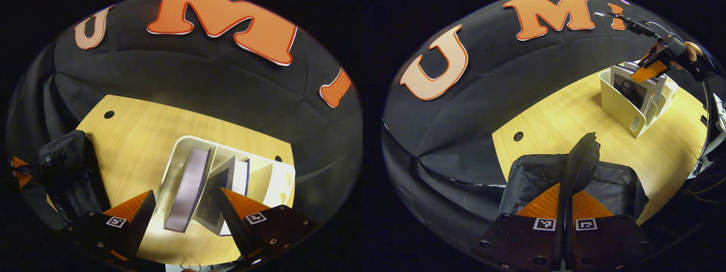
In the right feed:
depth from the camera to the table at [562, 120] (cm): 55.1
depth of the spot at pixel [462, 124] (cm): 51.5
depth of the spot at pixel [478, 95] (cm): 45.0
